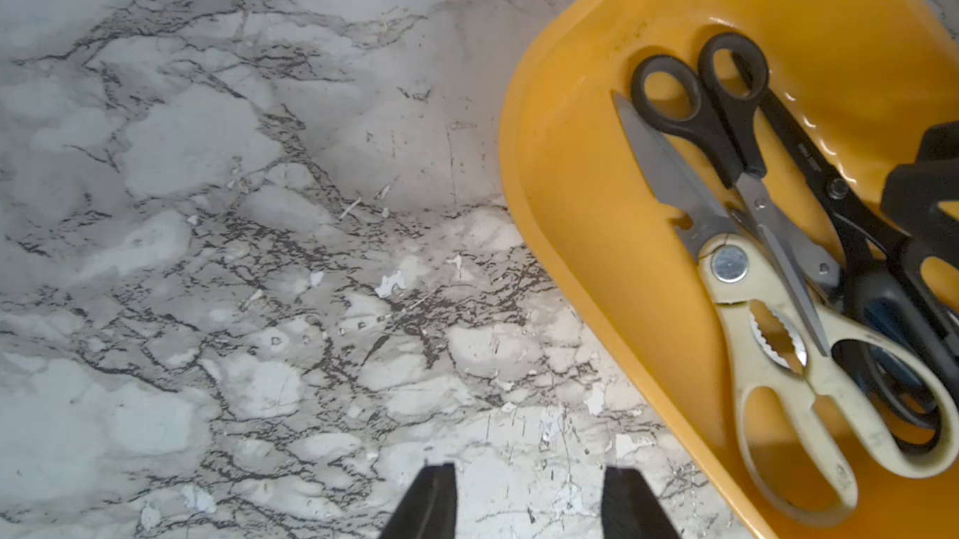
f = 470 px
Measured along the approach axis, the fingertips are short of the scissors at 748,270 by 10.5 cm.
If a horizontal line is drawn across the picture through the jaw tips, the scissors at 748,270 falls above it.
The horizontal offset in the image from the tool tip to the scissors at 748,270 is 9.2 cm right.
